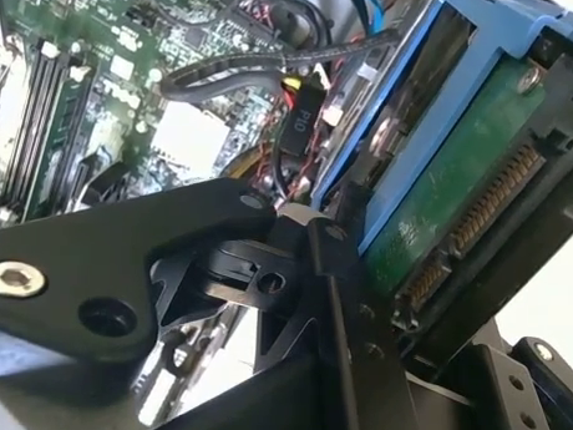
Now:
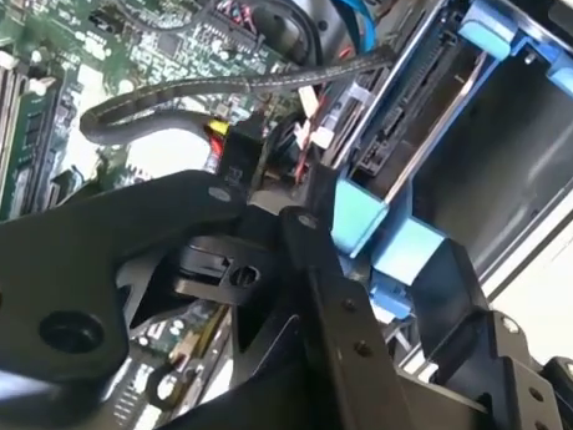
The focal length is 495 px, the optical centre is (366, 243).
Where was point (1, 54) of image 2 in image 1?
[47, 44]
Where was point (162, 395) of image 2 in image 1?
[177, 363]
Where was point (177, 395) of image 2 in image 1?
[191, 362]
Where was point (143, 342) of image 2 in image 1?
hidden
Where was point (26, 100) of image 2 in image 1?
[67, 85]
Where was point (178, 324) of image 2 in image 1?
hidden
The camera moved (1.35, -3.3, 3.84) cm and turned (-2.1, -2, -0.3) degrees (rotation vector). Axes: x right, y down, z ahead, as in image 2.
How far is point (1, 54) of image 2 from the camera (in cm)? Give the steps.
Match in image 1: (47, 44)
Lens distortion: too large to triangulate
Depth ~ 27.9 cm
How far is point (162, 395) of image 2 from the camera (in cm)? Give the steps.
Match in image 1: (177, 363)
Lens distortion: small
With the camera's turn undone = (177, 363) rotated by (2.1, 2, 0.3) degrees = (197, 342)
Disparity in y = 342 - 395 = -53 px
Pixels from centre = 342 - 243 = 99 px
Depth = (focal length * move down - pixels from centre * move ahead) / disparity = (495 * (-3.3) - 99 * 3.84) / (-53) = (-1633.5 - 380.16) / (-53) = -2013.66 / (-53) = 38.0 cm
